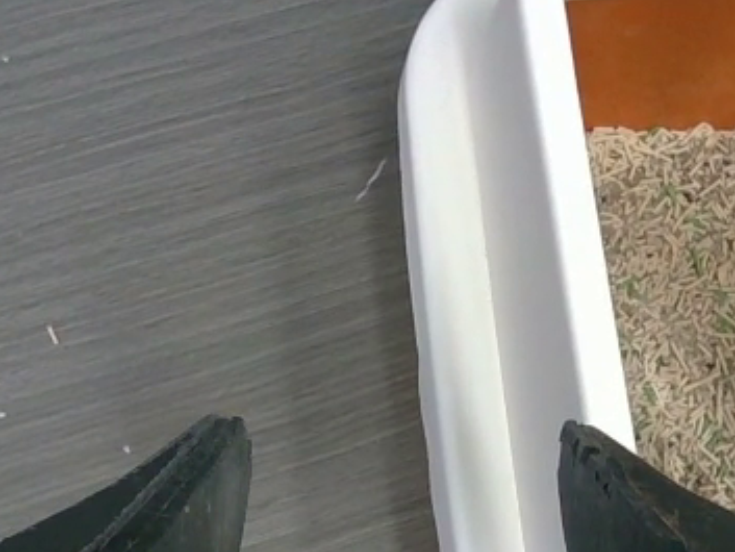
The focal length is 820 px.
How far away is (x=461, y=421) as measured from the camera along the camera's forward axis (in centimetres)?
23.4

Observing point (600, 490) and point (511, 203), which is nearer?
point (600, 490)

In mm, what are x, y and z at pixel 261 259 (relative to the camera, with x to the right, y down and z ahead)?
(-46, -7, 367)

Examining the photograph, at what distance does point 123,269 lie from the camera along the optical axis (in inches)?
14.42

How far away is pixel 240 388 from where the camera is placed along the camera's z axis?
355 mm

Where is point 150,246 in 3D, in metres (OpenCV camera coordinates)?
(-0.095, -0.012, 0.369)

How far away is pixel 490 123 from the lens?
241mm

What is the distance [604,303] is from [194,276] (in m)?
0.22

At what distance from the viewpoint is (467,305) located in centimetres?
24.2

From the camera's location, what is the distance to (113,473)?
1.140ft

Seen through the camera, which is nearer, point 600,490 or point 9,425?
point 600,490

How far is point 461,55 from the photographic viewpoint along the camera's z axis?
26.1 centimetres

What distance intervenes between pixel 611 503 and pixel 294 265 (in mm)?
269

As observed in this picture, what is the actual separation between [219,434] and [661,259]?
266 millimetres

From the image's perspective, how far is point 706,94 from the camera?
341 millimetres

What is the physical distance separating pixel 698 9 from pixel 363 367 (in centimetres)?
19.1

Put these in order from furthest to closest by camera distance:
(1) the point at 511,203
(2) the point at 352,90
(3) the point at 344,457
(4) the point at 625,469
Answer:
(2) the point at 352,90 > (3) the point at 344,457 > (1) the point at 511,203 > (4) the point at 625,469

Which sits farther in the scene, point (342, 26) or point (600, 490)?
point (342, 26)

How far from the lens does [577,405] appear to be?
18.9cm

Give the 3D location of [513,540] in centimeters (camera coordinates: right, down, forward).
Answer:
(4.2, 7.6, 22.7)

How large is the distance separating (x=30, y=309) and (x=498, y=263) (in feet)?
0.73

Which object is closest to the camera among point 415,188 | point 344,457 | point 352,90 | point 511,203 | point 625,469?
point 625,469

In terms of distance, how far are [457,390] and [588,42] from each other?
141mm
